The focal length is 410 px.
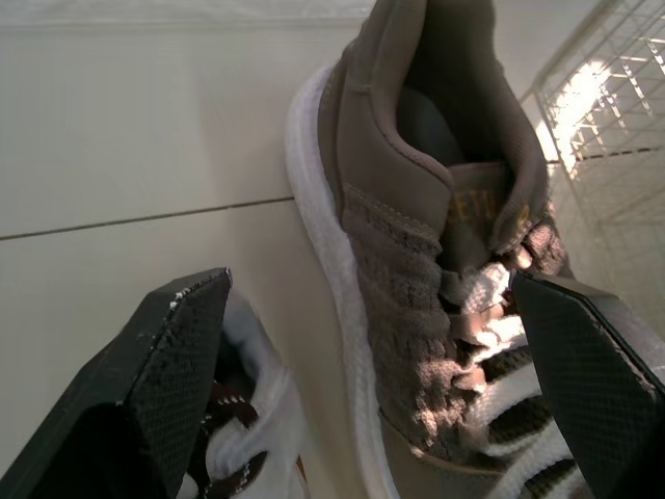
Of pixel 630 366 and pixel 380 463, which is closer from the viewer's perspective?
pixel 630 366

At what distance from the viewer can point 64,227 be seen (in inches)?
7.23

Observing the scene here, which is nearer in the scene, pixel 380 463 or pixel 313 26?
pixel 380 463

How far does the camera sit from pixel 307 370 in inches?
6.97

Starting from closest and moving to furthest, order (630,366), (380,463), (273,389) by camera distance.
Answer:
(630,366) → (273,389) → (380,463)

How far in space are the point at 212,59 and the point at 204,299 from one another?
0.659 feet

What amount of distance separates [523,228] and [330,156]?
0.080 meters

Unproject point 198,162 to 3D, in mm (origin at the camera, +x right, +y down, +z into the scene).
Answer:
(-69, -44, 211)

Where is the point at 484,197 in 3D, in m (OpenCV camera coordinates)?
(0.052, -0.018, 0.142)

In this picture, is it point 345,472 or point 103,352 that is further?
point 345,472

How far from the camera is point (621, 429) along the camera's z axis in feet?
0.208

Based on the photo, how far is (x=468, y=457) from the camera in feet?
0.430

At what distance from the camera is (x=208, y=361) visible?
0.085 m

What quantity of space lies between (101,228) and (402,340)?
145 millimetres

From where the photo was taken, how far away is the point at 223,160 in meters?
0.214

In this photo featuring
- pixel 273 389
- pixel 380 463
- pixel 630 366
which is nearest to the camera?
pixel 630 366

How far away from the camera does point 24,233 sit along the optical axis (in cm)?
17.9

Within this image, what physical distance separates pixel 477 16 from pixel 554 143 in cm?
16.1

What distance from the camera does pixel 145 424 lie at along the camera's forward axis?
6.1 centimetres

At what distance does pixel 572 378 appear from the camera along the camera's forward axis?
7.7 cm

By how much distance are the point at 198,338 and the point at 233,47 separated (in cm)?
21.8

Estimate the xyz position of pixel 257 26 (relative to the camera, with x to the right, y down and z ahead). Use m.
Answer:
(-0.048, -0.139, 0.254)

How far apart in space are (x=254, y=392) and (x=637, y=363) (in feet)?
0.295
